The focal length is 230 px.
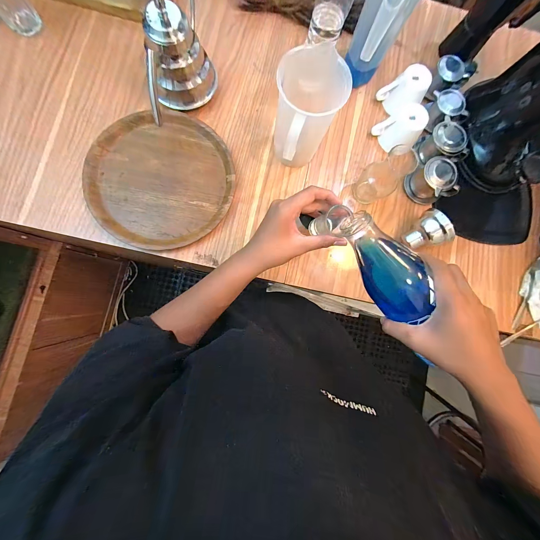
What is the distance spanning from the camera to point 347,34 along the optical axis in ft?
1.786

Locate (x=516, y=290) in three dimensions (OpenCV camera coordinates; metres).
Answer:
(0.571, 0.048, 0.531)

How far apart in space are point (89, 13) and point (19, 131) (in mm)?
301

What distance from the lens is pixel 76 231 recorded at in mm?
461

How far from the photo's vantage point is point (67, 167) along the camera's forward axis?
477mm

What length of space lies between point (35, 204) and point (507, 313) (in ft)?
3.448

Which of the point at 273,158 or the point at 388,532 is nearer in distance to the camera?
the point at 388,532

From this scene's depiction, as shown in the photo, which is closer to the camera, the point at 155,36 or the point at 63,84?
the point at 155,36

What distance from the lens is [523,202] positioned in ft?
1.788

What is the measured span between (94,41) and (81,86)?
0.115 metres

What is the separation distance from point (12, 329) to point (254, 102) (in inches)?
46.35

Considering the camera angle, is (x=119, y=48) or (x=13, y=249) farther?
(x=13, y=249)

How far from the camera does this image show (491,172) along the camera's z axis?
52.6cm

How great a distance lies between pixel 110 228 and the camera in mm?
450

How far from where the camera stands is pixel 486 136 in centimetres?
51.2

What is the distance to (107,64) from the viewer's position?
49.2 cm

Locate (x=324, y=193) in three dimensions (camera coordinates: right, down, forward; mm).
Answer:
(72, -102, 305)

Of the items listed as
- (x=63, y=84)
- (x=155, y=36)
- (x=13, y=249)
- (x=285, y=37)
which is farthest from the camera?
(x=13, y=249)

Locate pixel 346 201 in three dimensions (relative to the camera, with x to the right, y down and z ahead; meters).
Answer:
(0.175, -0.157, 0.523)

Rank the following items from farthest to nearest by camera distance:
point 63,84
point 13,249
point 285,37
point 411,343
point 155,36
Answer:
point 13,249 → point 285,37 → point 63,84 → point 155,36 → point 411,343

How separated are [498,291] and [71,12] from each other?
1130 mm

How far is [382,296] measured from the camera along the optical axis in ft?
1.046

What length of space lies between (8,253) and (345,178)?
1.113 m
